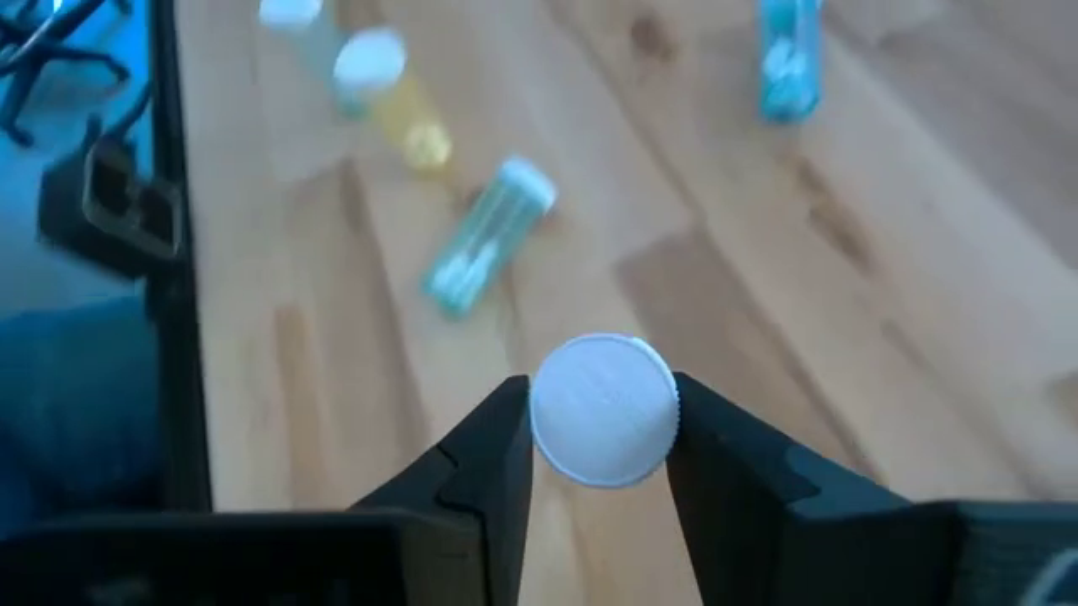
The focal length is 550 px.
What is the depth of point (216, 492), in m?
0.215
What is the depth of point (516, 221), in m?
0.220
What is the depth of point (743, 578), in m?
0.068
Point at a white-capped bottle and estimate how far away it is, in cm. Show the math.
Location: (603, 408)
Edges: (604, 334), (604, 487)
Apparent size = 487 − 334 = 153 px
Physical size ≈ 2.5 cm
Distance = focal length × physical size ÷ apparent size = 550 × 2.5 ÷ 153 = 9.0 cm
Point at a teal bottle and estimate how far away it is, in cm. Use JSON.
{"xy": [485, 236], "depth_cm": 22.1}
